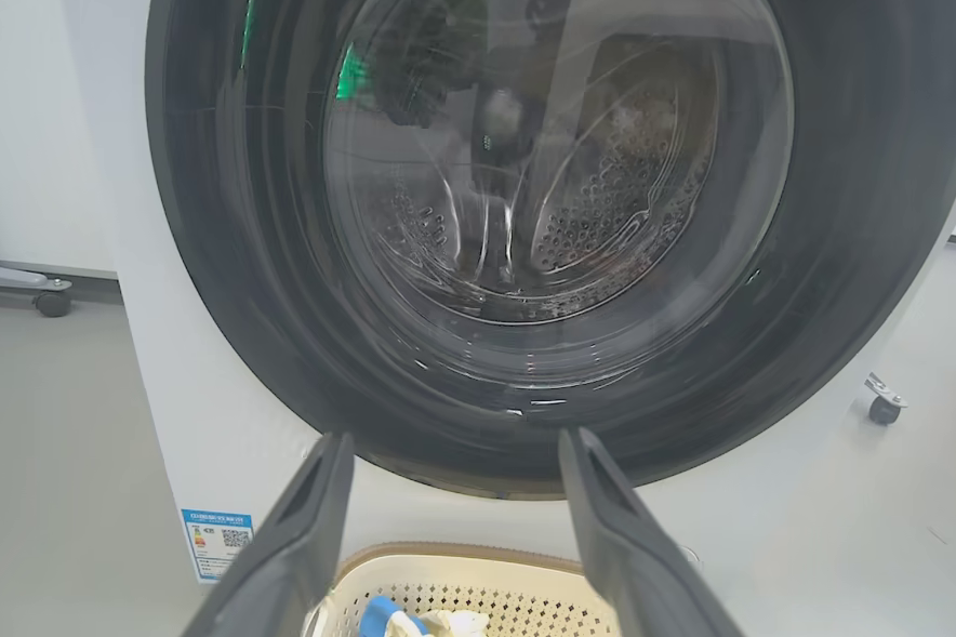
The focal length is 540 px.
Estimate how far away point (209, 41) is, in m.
0.261
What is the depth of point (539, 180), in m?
0.362
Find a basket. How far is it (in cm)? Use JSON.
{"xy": [446, 580], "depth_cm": 47.3}
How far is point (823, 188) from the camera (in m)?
0.301
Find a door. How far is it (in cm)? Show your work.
Location: (866, 189)
Edges: (174, 236), (938, 236)
Size in the image = 938 - 174 = 764 px
Real size ≈ 43.9 cm
Distance = focal length * real size / size in the image = 540 * 43.9 / 764 = 31.0 cm
